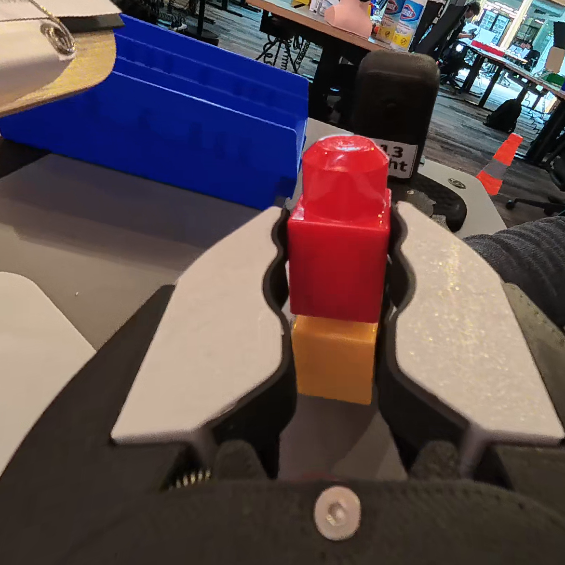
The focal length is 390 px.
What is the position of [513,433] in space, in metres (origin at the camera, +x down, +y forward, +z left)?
(0.024, 0.060, -0.038)

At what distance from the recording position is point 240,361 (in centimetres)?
7.7

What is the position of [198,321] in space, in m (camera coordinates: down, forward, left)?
(0.008, 0.087, 0.016)

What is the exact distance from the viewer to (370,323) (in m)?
0.129

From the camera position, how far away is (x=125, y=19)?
48.8 centimetres

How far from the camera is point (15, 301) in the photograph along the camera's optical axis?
27.7 centimetres

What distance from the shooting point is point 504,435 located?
0.195 feet

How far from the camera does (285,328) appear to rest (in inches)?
3.26

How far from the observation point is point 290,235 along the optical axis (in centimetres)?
11.7

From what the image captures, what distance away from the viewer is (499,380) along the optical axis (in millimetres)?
67

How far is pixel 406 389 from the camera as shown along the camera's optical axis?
0.225ft

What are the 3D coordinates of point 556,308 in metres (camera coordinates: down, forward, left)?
(0.026, 0.349, -0.273)
